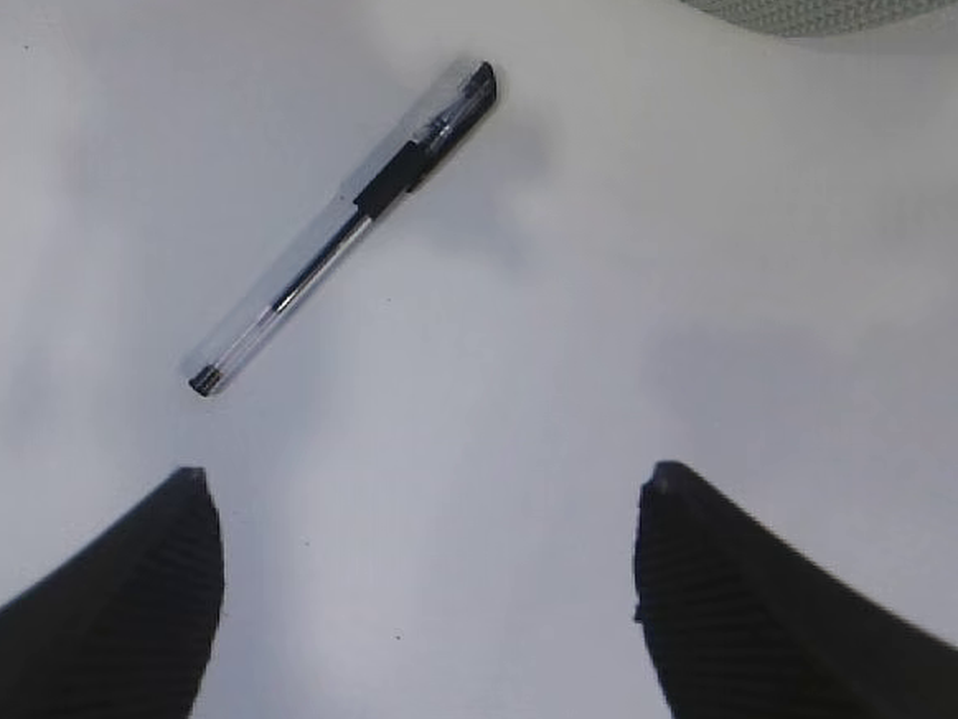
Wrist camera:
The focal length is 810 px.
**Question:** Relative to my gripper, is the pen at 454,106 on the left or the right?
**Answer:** right

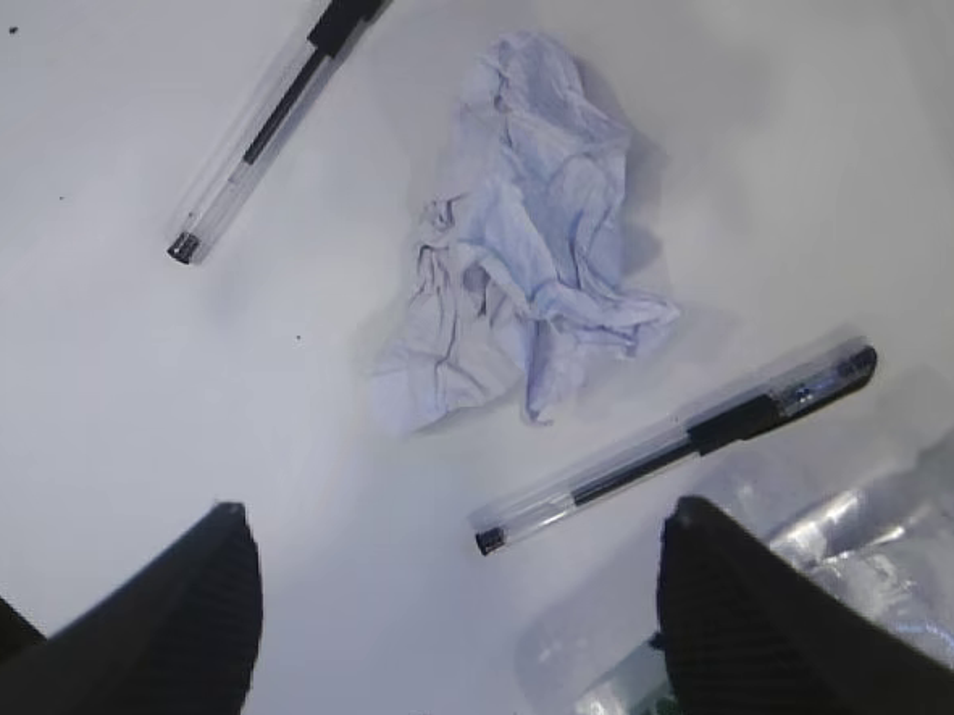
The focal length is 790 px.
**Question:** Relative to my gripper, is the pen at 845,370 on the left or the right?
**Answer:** right

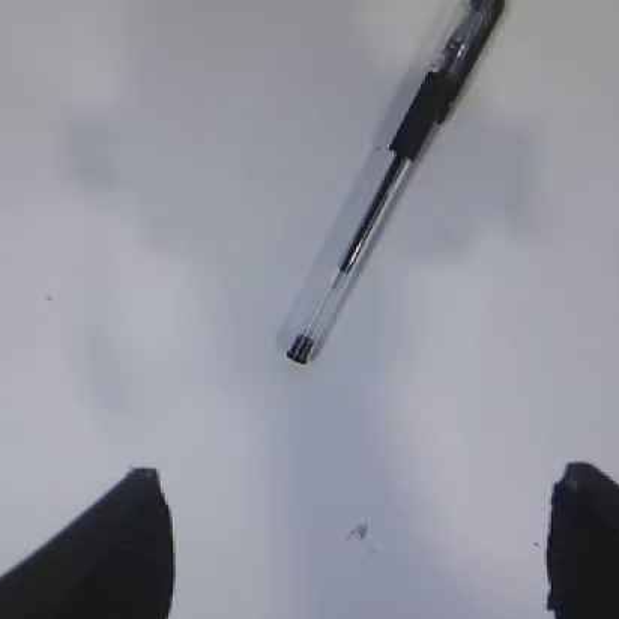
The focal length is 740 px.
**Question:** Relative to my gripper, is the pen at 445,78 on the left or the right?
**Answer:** right

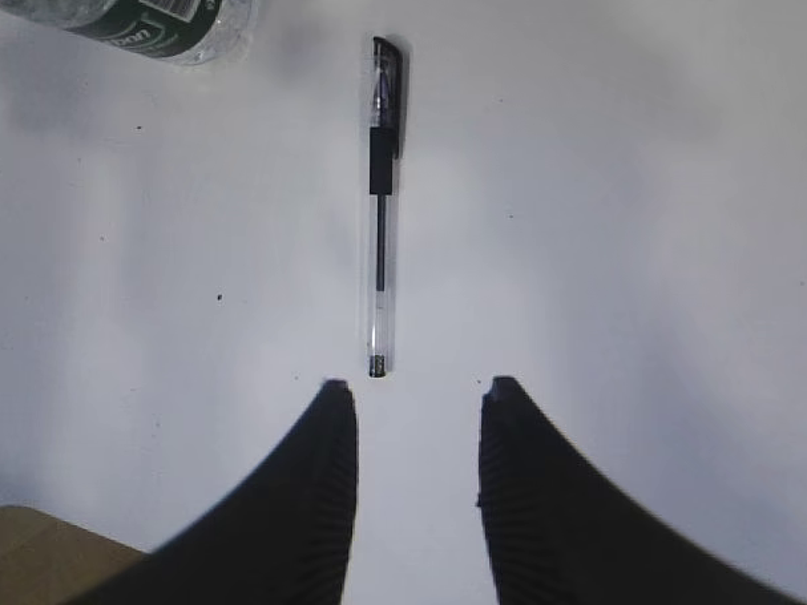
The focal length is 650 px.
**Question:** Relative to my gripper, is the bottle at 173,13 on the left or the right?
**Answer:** left

